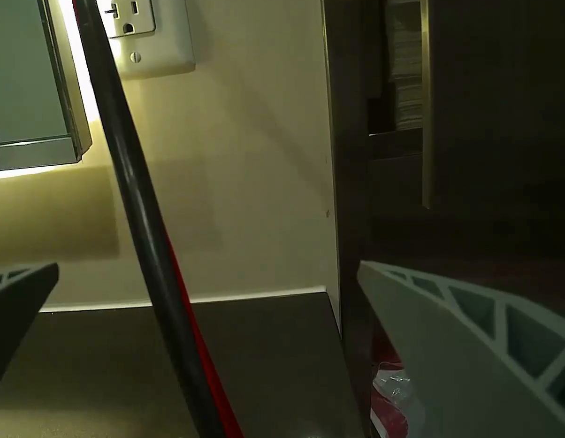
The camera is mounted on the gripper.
Depth of point <426, 61> from the viewer in inches? Answer: Approximately 11.5 inches.
Tell me how far into the scene point <62, 96> sits, measured from the camera. In inches, please. Answer: It's roughly 9.0 inches from the lens.
Give me the range from the camera to point <439, 257>. In inches, please. Answer: Its depth is about 14.5 inches.
Along the camera's depth axis, how much farther is point <273, 180> than point <427, 369> in inches? Answer: It's 9.2 inches deeper.
How far is point <399, 124> from where the picture was taken in inches? Answer: About 12.3 inches from the camera.
In this picture, how far from the camera is point <114, 408> in inches? Answer: Looks like 11.1 inches.
